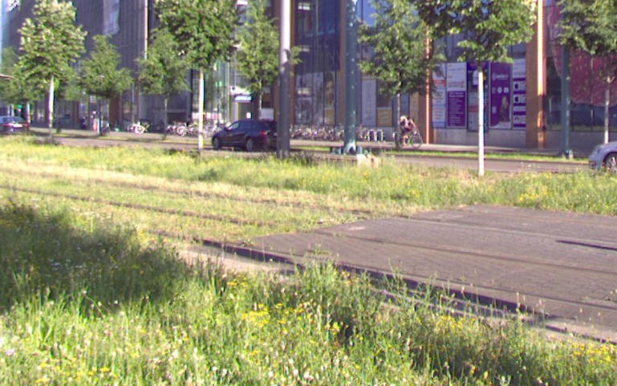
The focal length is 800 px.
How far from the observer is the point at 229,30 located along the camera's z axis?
25980 millimetres

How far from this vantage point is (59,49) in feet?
110

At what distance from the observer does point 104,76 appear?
5724 centimetres

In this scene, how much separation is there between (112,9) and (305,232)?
71.6 meters

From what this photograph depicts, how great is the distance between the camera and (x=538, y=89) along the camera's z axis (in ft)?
122

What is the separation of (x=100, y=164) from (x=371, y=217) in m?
15.5

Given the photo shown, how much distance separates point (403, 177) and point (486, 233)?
767cm

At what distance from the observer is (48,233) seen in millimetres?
9383

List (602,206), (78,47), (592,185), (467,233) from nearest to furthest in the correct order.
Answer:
(467,233), (602,206), (592,185), (78,47)

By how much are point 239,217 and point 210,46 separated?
12667 mm

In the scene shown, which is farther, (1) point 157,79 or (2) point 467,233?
(1) point 157,79

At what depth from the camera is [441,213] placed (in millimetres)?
13353

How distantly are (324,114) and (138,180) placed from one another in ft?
108

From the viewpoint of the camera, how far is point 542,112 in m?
37.4

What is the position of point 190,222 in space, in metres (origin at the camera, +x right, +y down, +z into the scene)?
(-1.77, 0.42, 12.73)

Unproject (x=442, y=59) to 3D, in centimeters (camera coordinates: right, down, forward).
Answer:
(608, -580, 3529)

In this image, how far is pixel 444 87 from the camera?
4256 centimetres

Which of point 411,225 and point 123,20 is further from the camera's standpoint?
point 123,20

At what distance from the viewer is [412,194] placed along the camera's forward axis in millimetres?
15351

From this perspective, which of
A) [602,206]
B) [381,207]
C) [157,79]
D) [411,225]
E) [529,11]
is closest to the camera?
[411,225]

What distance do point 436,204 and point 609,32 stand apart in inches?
576

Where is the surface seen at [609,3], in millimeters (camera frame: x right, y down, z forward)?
(10180, -6151, 25722)

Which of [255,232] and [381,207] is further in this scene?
[381,207]
